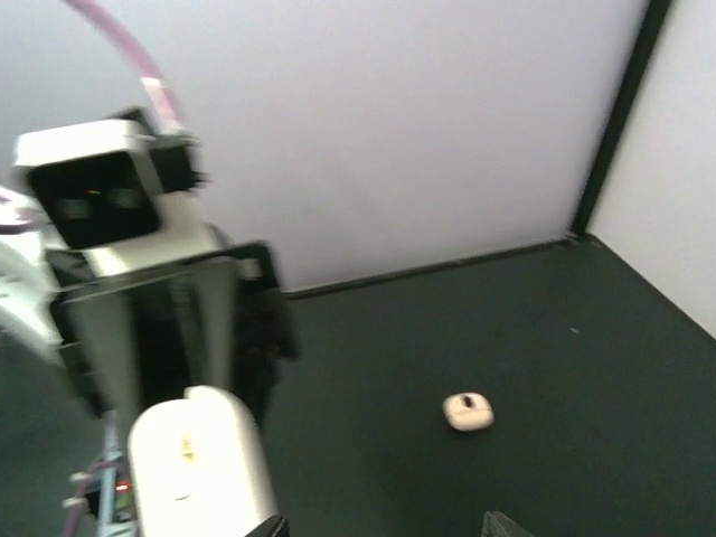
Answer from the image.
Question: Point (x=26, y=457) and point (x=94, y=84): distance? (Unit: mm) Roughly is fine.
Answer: ~431 mm

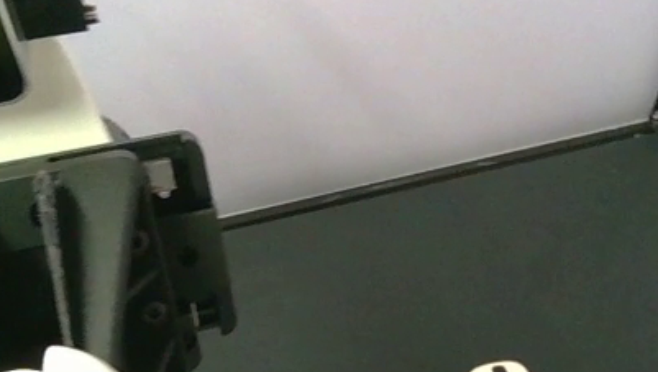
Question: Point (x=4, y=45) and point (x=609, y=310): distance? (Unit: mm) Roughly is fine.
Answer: ~607 mm

